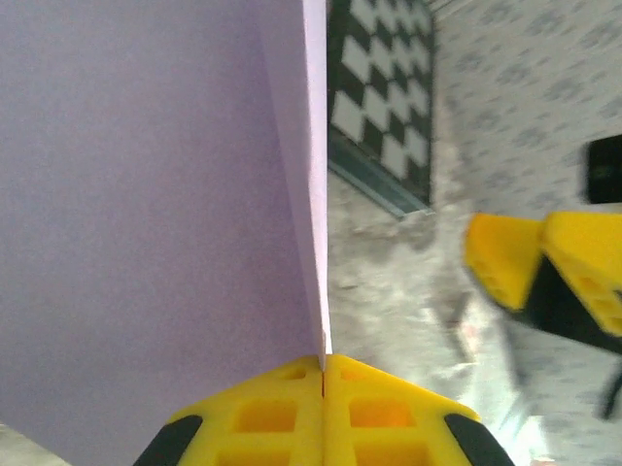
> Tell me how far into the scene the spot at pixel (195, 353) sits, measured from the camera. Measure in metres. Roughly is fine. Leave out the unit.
0.11
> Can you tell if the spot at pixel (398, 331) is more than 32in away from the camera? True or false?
false
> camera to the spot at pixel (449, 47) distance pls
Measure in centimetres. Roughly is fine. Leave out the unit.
72
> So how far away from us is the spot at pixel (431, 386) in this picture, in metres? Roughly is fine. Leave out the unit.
0.47
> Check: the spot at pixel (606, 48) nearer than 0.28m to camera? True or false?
false
